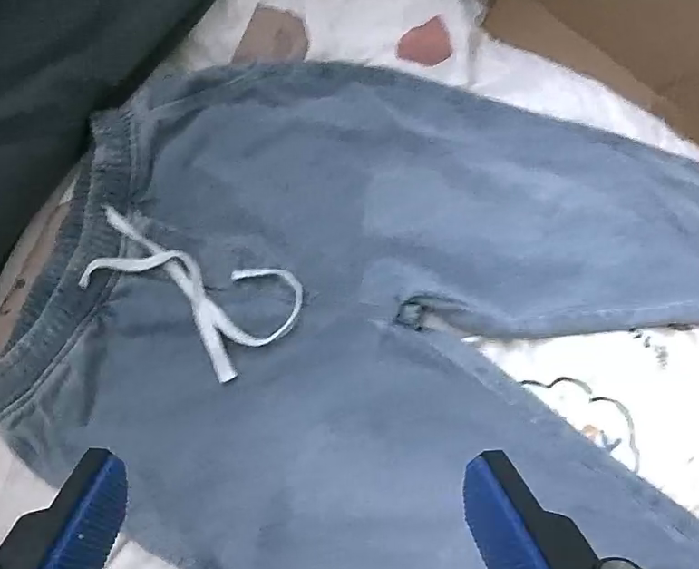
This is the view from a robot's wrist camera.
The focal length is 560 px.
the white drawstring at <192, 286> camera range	47.5 cm
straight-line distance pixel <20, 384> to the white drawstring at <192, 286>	18.2 cm
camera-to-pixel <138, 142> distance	49.3 cm
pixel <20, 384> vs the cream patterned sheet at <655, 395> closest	pixel <20, 384>
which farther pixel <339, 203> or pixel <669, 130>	pixel <669, 130>
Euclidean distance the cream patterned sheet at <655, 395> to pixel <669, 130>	38.1 cm
